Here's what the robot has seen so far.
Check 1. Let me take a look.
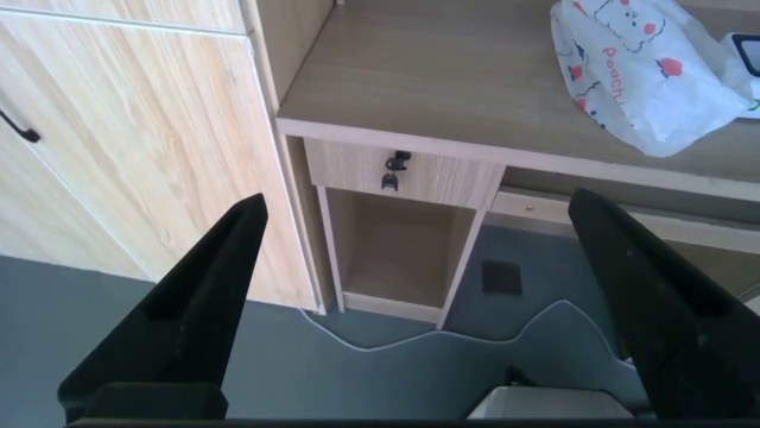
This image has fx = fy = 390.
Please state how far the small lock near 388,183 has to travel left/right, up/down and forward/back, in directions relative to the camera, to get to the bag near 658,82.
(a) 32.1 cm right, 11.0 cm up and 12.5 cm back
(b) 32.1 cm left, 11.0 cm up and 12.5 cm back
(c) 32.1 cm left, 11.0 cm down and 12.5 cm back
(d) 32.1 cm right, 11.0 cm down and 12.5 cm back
(a) 32.1 cm right, 11.0 cm up and 12.5 cm back
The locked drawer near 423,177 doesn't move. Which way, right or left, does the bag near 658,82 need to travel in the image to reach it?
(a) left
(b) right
(a) left
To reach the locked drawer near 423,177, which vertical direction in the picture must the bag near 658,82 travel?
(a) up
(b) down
(b) down
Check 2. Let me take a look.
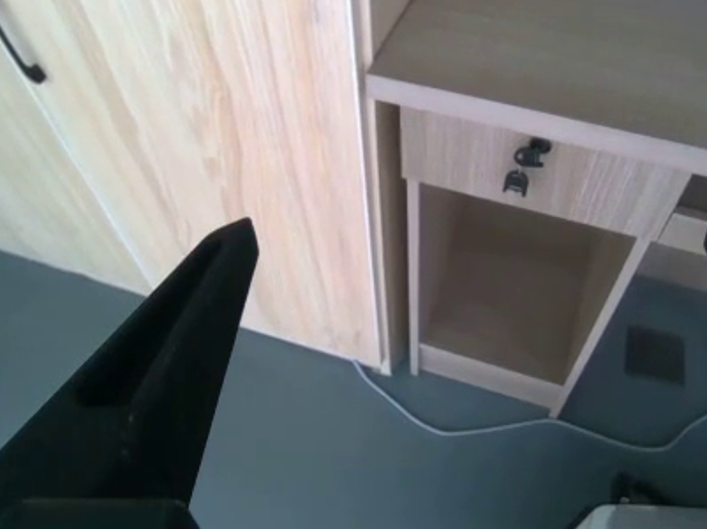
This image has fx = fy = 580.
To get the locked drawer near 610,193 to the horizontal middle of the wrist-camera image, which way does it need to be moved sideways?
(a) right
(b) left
(b) left
